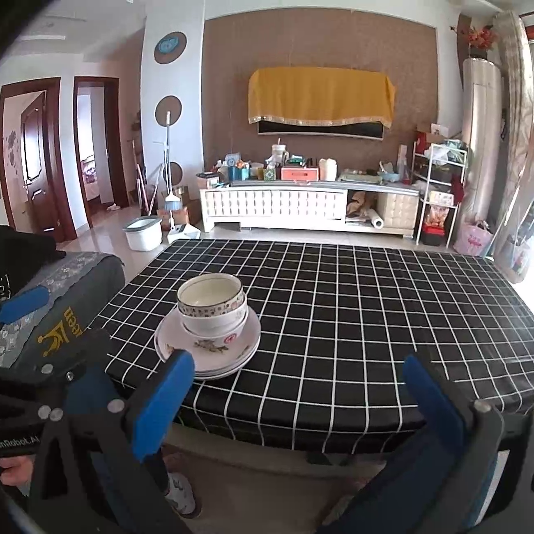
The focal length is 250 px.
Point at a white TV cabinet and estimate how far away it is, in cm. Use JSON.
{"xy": [310, 205], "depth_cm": 177.9}
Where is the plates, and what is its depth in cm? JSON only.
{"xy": [204, 352], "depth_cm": 36.3}
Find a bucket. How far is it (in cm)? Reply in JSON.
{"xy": [143, 231], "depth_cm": 154.3}
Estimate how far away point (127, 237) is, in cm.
157.5
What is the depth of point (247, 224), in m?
1.891
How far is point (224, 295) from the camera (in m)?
0.361
